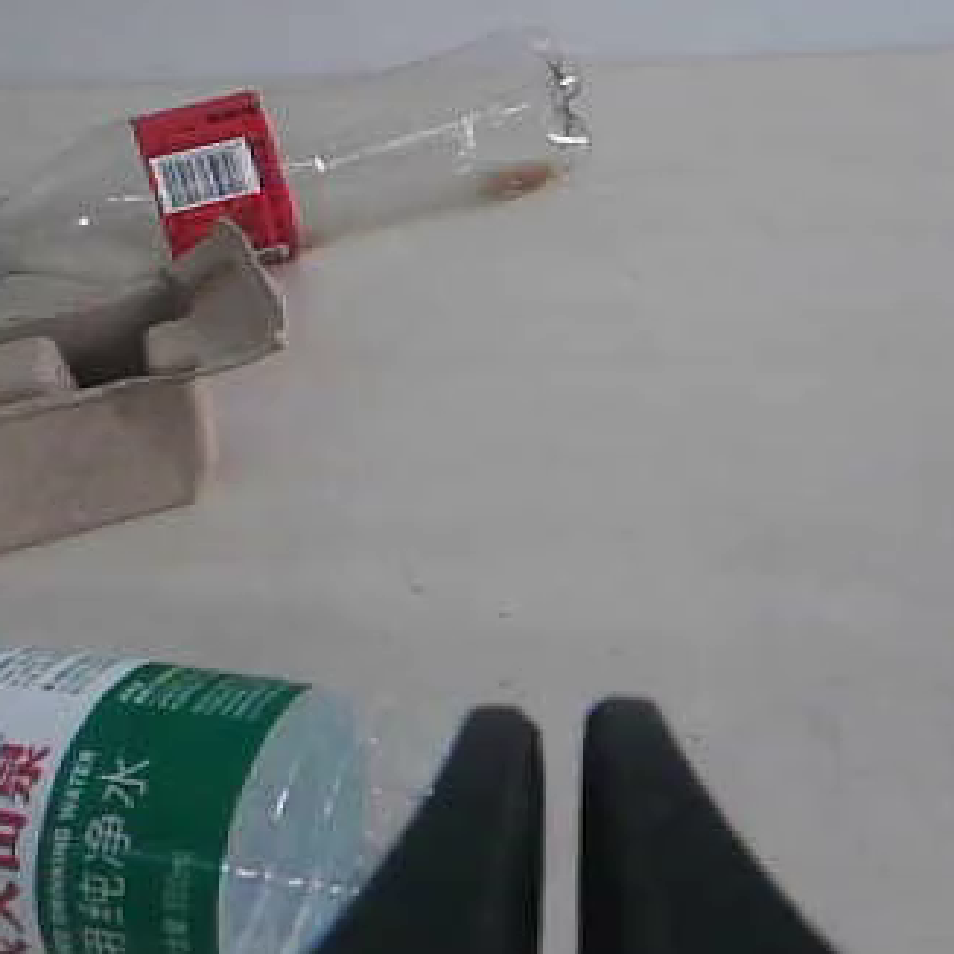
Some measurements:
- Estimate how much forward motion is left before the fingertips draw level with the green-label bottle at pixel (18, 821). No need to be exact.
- 0.13 m
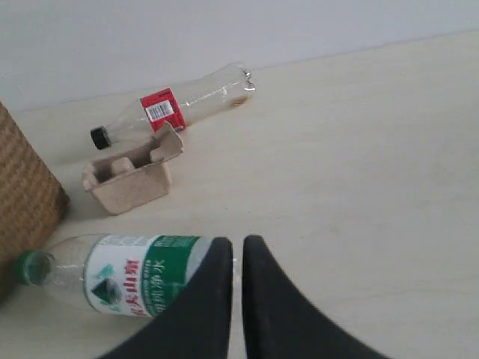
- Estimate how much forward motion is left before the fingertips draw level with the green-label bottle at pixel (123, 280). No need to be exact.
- 0.13 m
